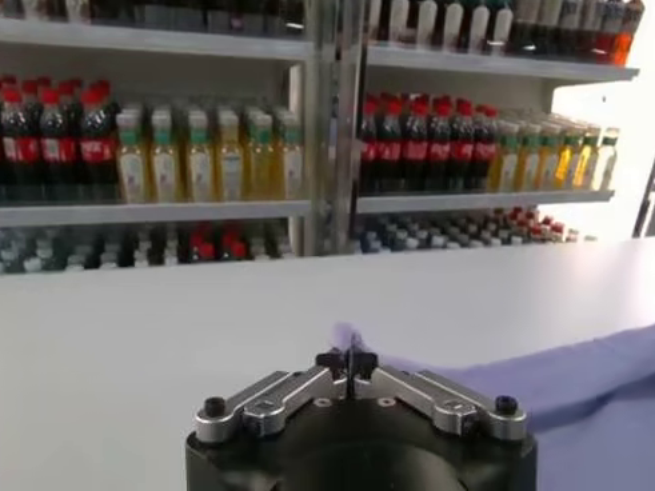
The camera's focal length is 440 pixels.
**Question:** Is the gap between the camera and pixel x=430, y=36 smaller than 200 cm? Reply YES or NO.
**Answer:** YES

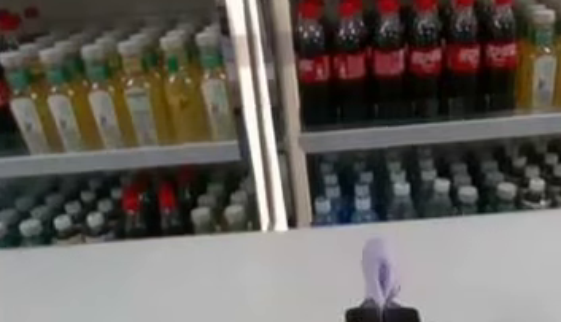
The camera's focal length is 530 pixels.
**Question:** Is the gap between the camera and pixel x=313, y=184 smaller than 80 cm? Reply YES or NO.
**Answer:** NO

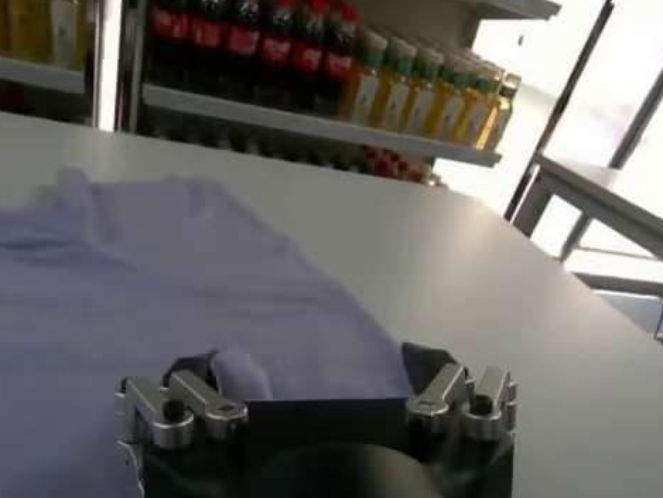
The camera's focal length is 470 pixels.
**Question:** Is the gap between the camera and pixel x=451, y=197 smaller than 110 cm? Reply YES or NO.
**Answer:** YES

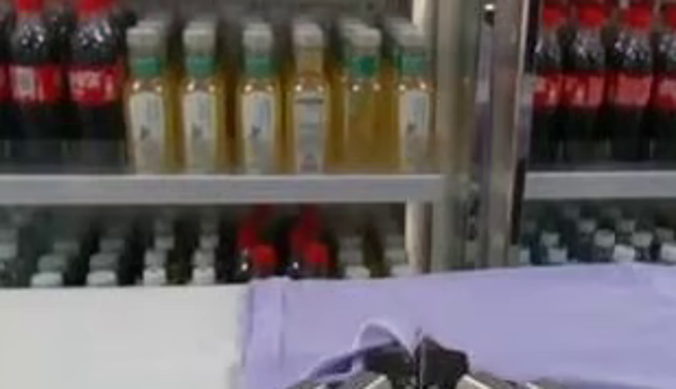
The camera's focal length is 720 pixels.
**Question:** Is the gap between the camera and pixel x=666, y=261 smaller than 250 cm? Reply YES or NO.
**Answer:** YES

